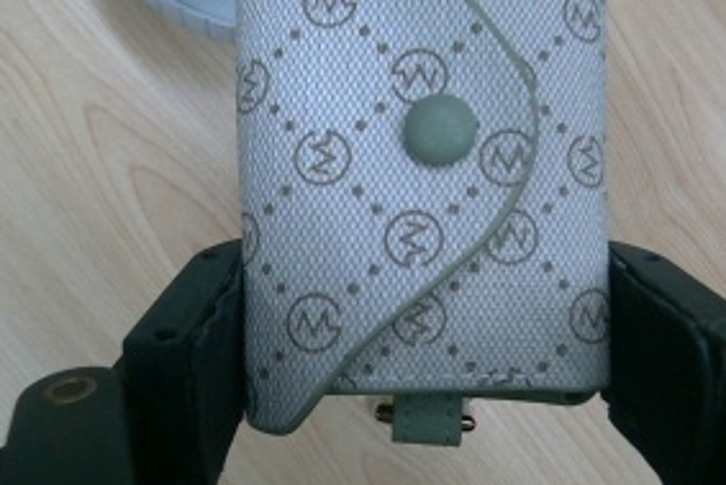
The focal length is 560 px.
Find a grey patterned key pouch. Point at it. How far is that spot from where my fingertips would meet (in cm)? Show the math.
Where the fingertips would meet: pixel (417, 273), depth ≈ 11.2 cm
Grey patterned key pouch: pixel (424, 221), depth ≈ 7.4 cm
Forward = object depth − fingertip depth = 7.4 − 11.2 = -3.8 cm
Right of the fingertips ≈ -0.2 cm
Down from the fingertips ≈ -0.9 cm
Total distance = √(forward² + right² + down²) = √((-3.8)² + (-0.2)² + (-0.9)²) = 3.9 cm
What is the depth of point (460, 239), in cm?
7.4
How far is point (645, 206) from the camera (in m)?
0.26
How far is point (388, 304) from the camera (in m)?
0.07
